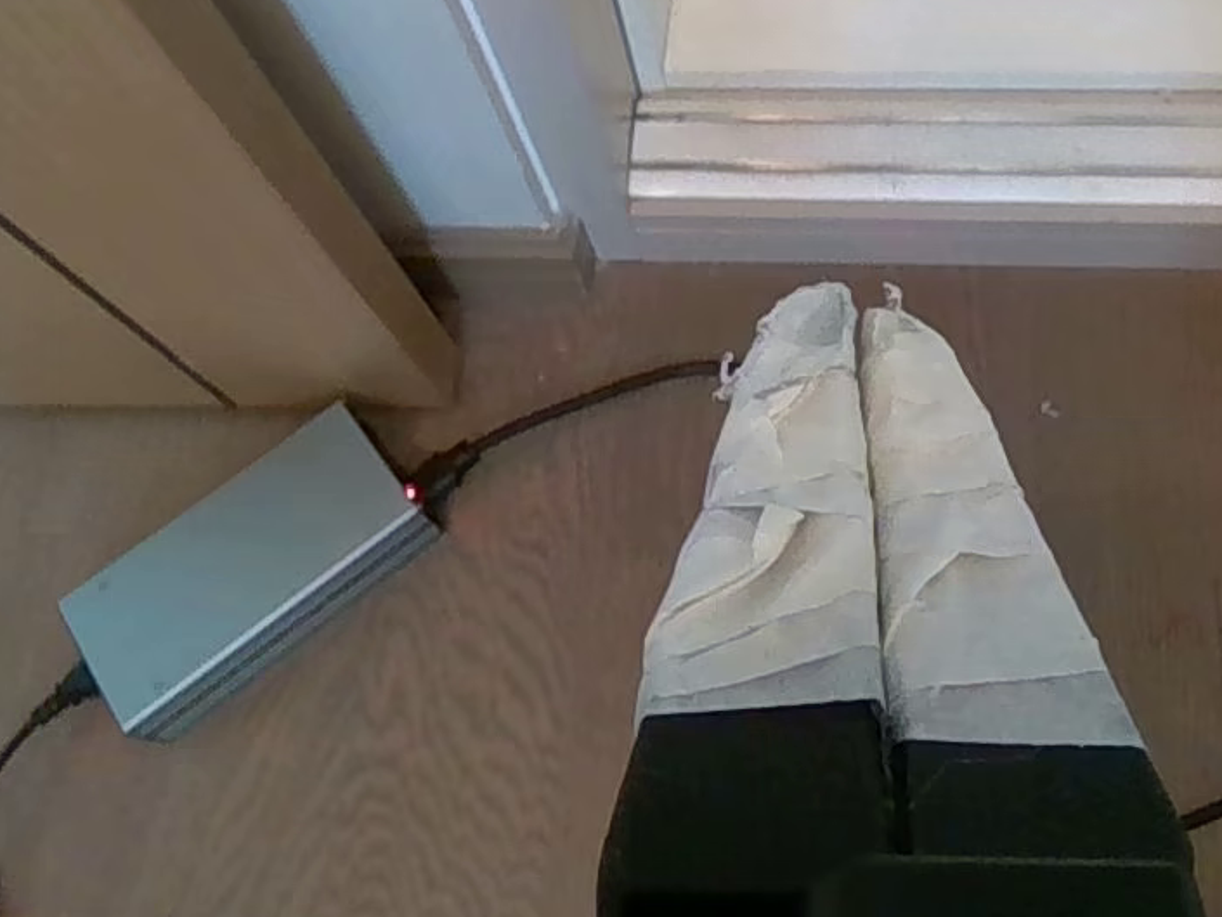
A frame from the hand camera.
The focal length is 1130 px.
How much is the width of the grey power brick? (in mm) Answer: Approx. 108 mm.
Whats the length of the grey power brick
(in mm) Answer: Approx. 213 mm.
